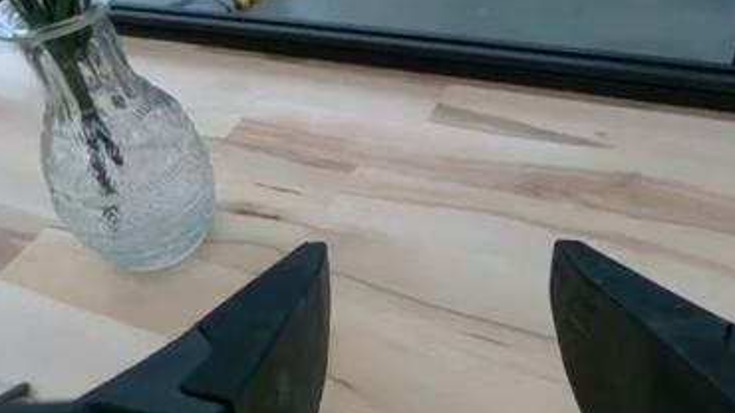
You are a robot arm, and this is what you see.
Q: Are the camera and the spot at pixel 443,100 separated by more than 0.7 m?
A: no
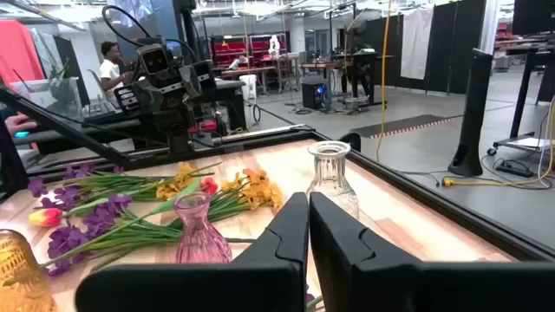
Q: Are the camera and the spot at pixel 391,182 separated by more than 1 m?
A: no
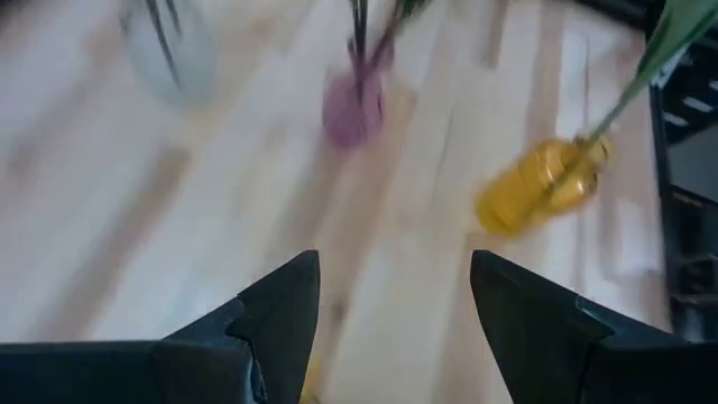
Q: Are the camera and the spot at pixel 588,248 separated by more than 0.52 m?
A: no
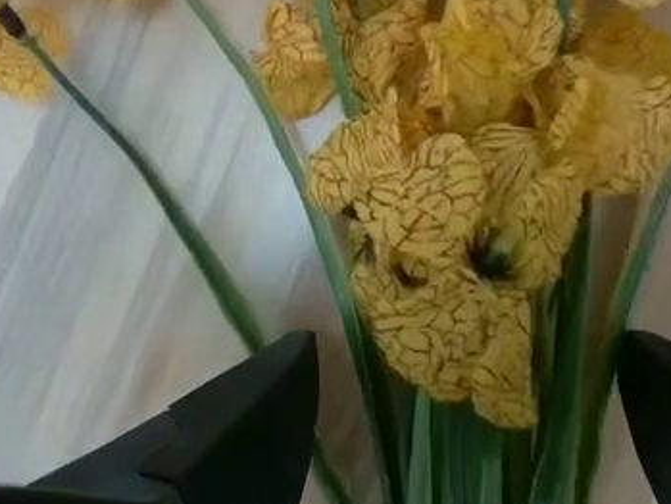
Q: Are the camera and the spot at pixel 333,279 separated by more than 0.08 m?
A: yes
